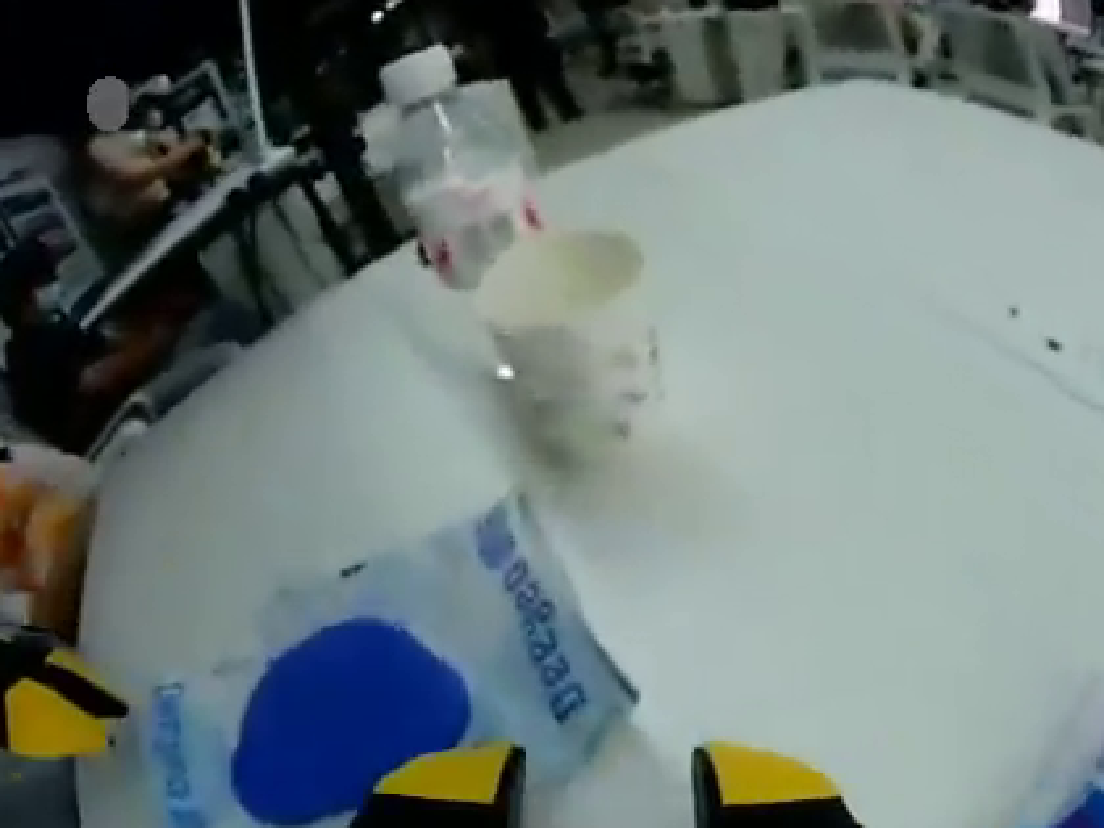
In reality, the cup is 55 mm wide.
The straight-line distance between the wipes pack @ (x=448, y=642) and the cup @ (x=558, y=287) is 137 mm.
Relative to the camera, the cup sits at a depth of 202 mm.
